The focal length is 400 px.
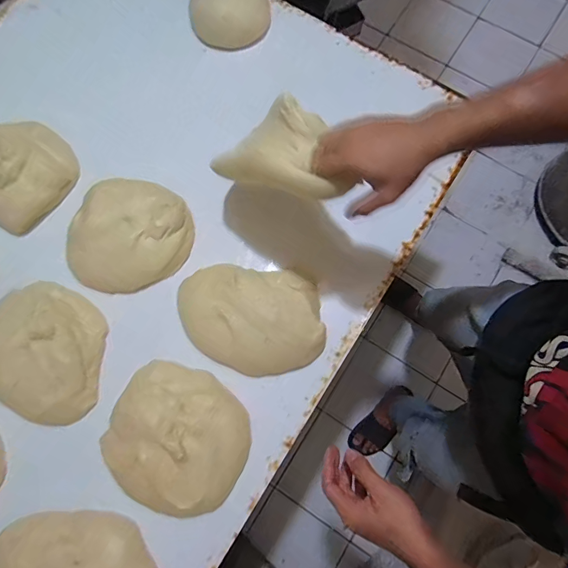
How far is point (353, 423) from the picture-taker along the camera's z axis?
55.41 inches

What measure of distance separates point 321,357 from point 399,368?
0.836m

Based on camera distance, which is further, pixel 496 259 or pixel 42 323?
pixel 496 259

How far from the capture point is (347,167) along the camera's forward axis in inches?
17.16

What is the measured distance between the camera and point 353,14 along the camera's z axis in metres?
1.128

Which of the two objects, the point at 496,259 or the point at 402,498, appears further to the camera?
the point at 496,259

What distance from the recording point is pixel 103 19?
86.0 cm

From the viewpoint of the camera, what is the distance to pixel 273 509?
55.85 inches

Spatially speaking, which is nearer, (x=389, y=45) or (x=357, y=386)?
(x=357, y=386)

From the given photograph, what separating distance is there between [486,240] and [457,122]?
125.9 centimetres

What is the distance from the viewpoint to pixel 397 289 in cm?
145.4

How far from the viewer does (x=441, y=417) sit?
899 mm

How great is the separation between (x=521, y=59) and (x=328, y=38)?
4.434 feet

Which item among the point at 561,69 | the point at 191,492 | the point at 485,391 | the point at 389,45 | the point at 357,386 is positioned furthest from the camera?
the point at 389,45

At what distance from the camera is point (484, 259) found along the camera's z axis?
1471 millimetres

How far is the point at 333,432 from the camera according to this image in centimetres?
141.6

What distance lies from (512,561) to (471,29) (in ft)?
6.254

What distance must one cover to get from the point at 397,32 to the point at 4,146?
1.636 metres

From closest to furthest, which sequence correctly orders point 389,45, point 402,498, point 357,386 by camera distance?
1. point 402,498
2. point 357,386
3. point 389,45

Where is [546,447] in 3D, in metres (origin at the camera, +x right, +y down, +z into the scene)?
(0.259, 0.161, 0.388)

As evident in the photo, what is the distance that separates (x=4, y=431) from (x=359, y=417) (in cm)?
102.8

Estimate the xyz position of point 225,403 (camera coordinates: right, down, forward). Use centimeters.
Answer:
(-9.4, 19.4, 65.4)

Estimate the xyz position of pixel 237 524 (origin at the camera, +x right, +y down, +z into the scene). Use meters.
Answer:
(-0.073, 0.384, 0.647)
